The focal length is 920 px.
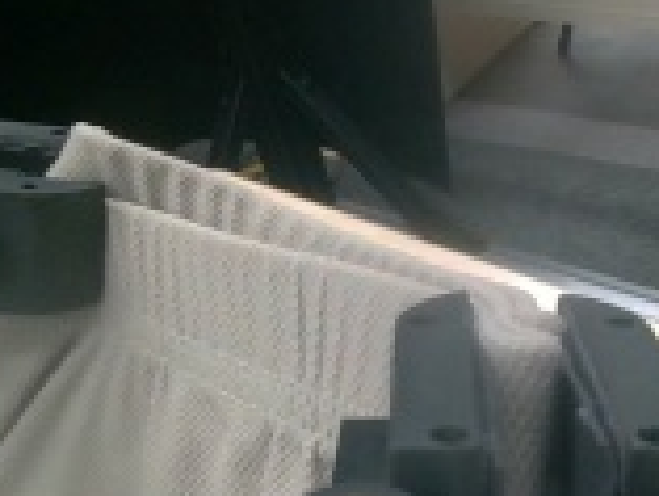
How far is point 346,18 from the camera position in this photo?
126.8 cm

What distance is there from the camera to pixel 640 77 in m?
1.808

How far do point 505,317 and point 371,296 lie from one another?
0.022 m

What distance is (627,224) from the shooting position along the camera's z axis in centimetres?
147.5

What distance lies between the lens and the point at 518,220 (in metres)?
1.567

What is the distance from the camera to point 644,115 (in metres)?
1.701

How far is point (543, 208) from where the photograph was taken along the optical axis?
157.2 cm

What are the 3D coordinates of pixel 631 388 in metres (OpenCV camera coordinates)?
(0.028, 0.013, 0.081)

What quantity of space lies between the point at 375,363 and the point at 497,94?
72.89 inches

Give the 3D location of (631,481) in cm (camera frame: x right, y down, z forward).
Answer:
(2.5, 1.9, 7.2)

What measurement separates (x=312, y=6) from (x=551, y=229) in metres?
0.559

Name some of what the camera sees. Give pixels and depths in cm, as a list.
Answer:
- cloth [518,426]: 9.3 cm

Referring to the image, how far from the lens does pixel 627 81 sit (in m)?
1.803

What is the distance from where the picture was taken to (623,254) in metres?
1.420
